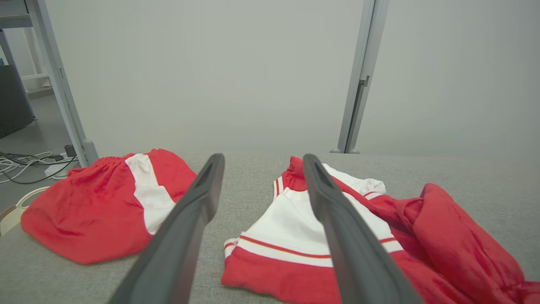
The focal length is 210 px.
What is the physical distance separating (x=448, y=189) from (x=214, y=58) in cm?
65.0

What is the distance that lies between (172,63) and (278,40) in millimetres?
338

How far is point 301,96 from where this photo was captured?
675 mm

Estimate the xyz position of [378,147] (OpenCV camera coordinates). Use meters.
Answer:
(0.396, 0.002, 0.747)

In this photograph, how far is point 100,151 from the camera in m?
0.79

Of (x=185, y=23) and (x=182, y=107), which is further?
(x=182, y=107)

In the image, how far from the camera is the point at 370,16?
1.895 ft

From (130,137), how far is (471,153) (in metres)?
1.27

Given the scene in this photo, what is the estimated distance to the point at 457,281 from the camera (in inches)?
6.54

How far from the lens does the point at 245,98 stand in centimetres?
68.4

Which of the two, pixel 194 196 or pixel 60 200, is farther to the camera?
pixel 60 200

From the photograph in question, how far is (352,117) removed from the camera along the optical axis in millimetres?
715

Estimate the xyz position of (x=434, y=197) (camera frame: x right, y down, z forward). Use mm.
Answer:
(176, 54, 215)

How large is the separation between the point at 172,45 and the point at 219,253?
63.2 centimetres

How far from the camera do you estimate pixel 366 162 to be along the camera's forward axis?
1.357 feet

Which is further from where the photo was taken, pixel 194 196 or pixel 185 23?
pixel 185 23

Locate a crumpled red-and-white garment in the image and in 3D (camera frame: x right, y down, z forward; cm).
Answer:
[286, 223], at (2.0, 8.9, 23.7)

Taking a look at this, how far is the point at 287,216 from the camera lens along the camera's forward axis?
241 millimetres
